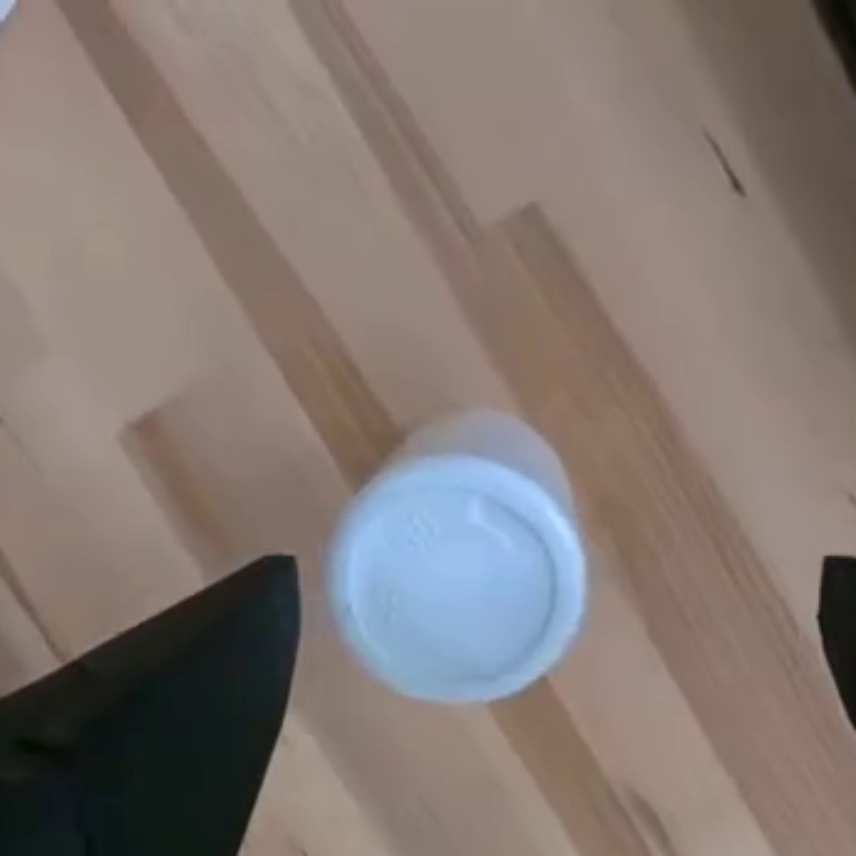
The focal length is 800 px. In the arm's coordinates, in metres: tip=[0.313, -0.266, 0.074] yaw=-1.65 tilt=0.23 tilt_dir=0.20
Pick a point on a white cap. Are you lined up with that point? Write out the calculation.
White cap: pixel (457, 561)
Going straight down, the gripper lands at: (571, 567)
Error right in the picture ≈ -0.016 m
Error up in the picture ≈ 0.001 m
Picture right, in the arm's axes = (cos(yaw), sin(yaw)) = (cos(-1.65), sin(-1.65)) = (-0.079, -0.997)
Picture up, in the arm's axes = (-sin(yaw), cos(yaw)) = (0.997, -0.079)
Move = error right * picture right + error up * picture up = -0.016 * (-0.079, -0.997) + 0.001 * (0.997, -0.079) = (0.002, 0.016) m
Target = tip + move = (0.313, -0.266) + (0.002, 0.016) = (0.315, -0.250) m
Distance to move = sqrt(0.002^2 + 0.016^2) = 0.016 m
Lined up (within 0.02 m)? 0.016 < 0.02, so yes
